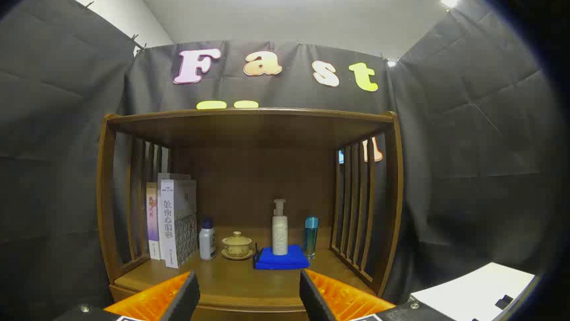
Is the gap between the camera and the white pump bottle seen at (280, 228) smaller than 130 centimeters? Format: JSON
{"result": true}
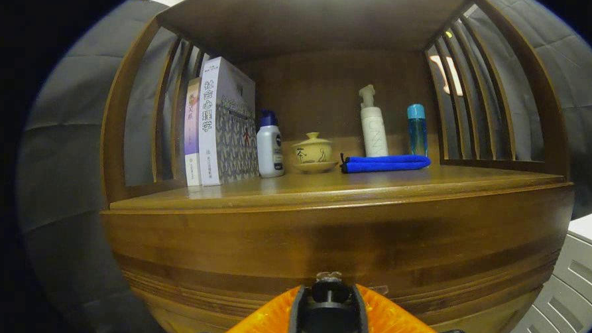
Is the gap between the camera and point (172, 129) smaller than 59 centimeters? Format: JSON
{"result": true}
